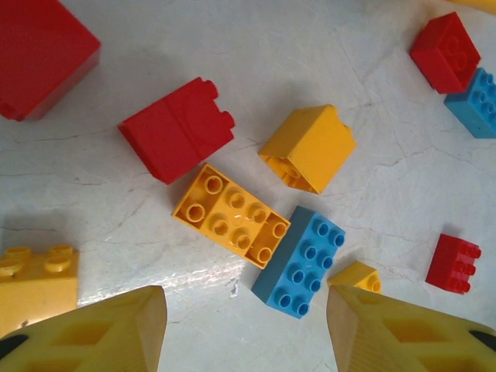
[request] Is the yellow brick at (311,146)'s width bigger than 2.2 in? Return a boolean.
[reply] False
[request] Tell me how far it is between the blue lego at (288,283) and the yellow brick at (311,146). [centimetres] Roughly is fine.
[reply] 8 cm.
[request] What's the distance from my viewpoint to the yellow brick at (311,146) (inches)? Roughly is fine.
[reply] 6 in.
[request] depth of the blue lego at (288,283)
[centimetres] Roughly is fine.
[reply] 18 cm.
